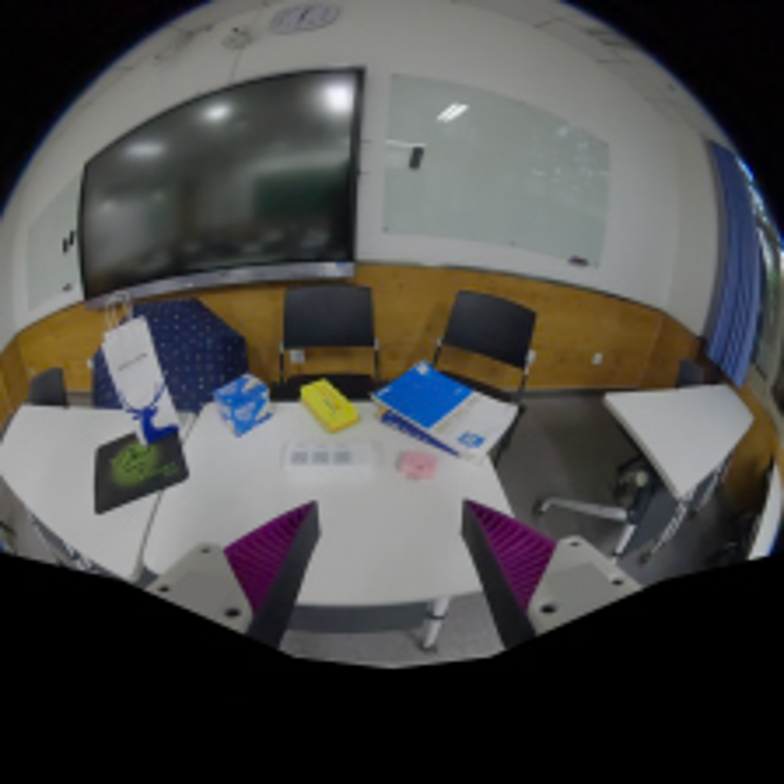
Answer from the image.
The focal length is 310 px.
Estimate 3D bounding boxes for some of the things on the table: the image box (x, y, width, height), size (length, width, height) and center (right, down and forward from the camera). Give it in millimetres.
- white power strip: [284, 441, 94, 35], [180, 67, 28], [-123, 139, 597] mm
- pink sticky note pad: [399, 452, 39, 28], [76, 56, 19], [52, 148, 614] mm

